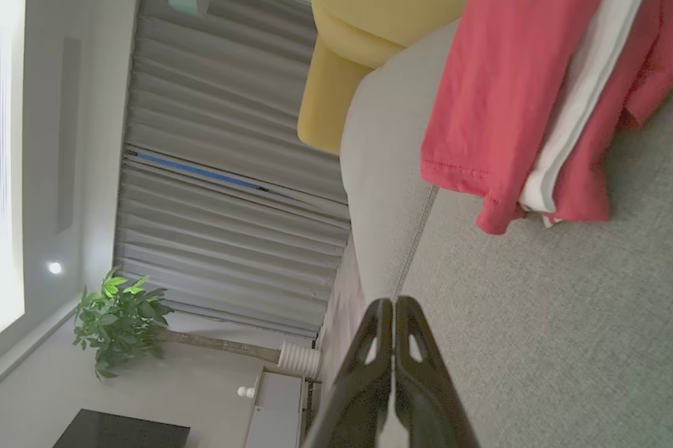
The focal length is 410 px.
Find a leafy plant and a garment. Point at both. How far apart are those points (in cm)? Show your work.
Leafy plant: pixel (121, 325), depth ≈ 309.6 cm
Garment: pixel (493, 105), depth ≈ 22.6 cm
Gap in the image plane ≈ 216.2 cm
Depth gap = 309.6 − 22.6 = 287.0 cm
Total distance = √(gap in the image plane² + depth gap²) = √(216.2² + 287.0²) = 359.3 cm
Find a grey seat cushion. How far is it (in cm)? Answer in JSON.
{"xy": [390, 194], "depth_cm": 68.5}
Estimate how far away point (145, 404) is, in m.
2.932
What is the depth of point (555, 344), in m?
0.184
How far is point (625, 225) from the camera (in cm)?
16.3
